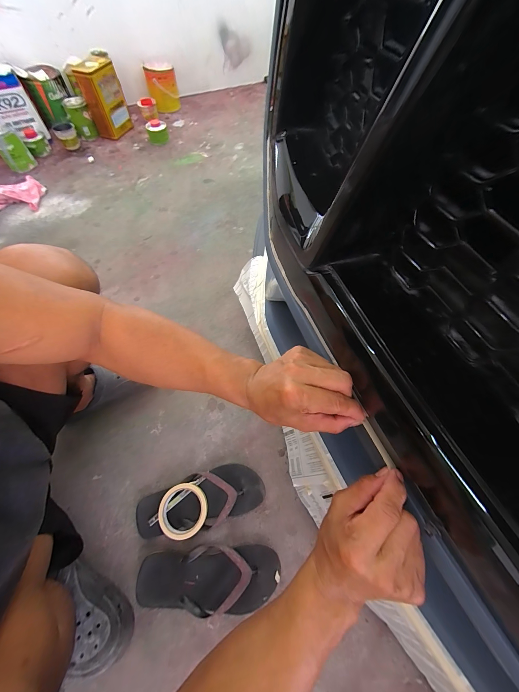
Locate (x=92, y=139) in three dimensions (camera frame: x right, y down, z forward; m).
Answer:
(-0.799, -0.992, 1.235)

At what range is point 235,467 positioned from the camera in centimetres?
58.8

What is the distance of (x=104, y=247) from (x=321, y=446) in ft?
3.254

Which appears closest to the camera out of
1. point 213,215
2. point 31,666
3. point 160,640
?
point 31,666

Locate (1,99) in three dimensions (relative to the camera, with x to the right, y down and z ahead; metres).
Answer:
(-1.075, -1.026, 1.072)

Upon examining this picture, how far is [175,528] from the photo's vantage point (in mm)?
542

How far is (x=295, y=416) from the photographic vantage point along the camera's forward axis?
27.0 cm

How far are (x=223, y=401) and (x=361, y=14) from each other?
2.141 ft

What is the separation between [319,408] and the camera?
0.244 meters

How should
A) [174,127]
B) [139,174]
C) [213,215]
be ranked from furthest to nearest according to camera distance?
[174,127] > [139,174] > [213,215]

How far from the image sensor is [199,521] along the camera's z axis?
21.04 inches

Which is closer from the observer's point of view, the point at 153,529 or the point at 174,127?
the point at 153,529

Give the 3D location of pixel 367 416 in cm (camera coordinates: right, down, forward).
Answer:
(11.3, 7.3, 26.8)

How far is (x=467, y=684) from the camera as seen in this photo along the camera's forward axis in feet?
1.023

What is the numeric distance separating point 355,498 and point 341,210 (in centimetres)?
26.2

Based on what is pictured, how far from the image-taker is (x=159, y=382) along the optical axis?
0.313 m

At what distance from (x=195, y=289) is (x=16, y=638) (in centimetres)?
77.8

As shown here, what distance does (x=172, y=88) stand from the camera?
1.329 metres

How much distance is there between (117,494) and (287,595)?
1.600ft

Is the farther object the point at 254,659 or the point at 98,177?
the point at 98,177

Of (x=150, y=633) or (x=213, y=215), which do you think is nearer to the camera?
(x=150, y=633)

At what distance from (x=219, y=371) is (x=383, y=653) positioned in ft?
2.032

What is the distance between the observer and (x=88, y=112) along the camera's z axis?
3.903 ft
